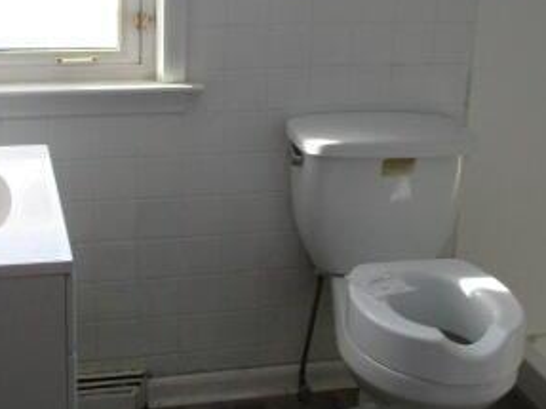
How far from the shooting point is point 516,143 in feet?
8.52

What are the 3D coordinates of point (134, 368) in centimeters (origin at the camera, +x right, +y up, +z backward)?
(-36, -42, -253)

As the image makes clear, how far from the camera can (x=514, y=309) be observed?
6.85 ft

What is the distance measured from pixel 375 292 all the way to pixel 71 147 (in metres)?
0.79

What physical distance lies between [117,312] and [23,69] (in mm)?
659

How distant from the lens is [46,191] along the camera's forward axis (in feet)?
5.83

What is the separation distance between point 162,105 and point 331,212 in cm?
48

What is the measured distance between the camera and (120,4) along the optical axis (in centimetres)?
231

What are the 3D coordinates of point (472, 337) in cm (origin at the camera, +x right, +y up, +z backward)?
(45, -30, -222)

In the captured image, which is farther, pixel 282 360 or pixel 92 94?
pixel 282 360

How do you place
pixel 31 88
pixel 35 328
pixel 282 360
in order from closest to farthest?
1. pixel 35 328
2. pixel 31 88
3. pixel 282 360

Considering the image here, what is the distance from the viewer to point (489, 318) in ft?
6.99

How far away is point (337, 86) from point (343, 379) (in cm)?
82

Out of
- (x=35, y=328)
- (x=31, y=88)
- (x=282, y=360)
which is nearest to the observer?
(x=35, y=328)

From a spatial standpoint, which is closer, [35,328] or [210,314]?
[35,328]

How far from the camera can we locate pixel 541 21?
250 cm

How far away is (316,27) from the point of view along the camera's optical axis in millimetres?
2359

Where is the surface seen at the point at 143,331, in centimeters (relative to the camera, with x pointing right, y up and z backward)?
(-33, -33, -251)

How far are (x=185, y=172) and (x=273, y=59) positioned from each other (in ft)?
1.16

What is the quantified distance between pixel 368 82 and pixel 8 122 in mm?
893

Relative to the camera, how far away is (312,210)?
7.63 ft

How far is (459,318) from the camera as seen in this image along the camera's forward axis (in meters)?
2.25
